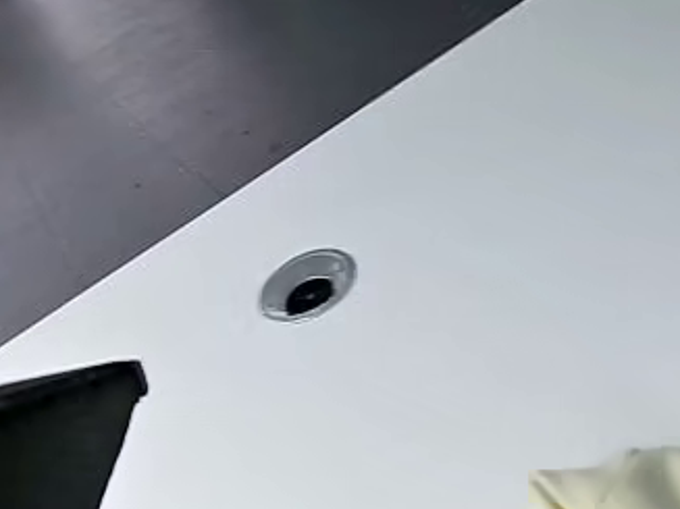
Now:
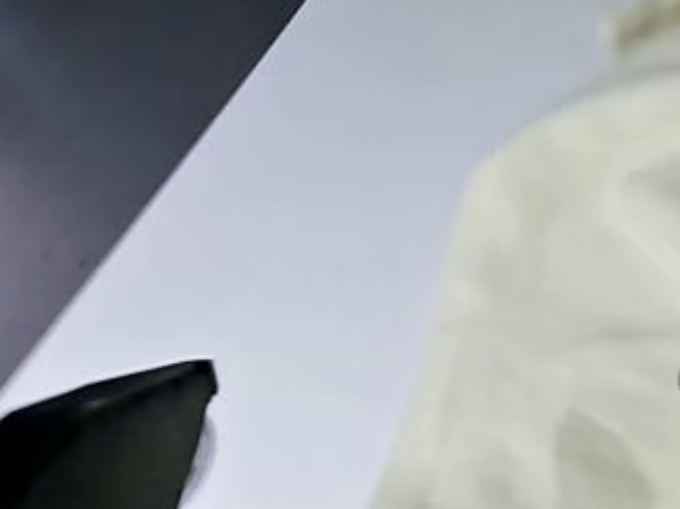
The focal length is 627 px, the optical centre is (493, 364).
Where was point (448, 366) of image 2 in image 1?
[537, 297]
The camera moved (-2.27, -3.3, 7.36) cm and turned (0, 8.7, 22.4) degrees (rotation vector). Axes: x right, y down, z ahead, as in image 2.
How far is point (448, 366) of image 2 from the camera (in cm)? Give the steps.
In image 1: (537, 297)
Lens distortion: small
With the camera's turn undone = (537, 297) rotated by (0, -8.7, -22.4) degrees = (415, 303)
Shift in y = 303 - 366 = -63 px
Pixels from centre = 303 - 364 = -61 px
Depth = (focal length × move down - pixels from centre × move ahead) / shift = (627 × (-3.3) - (-61) × 7.36) / (-63) = (-2069.1 - (-448.96)) / (-63) = -1620.14 / (-63) = 25.7 cm
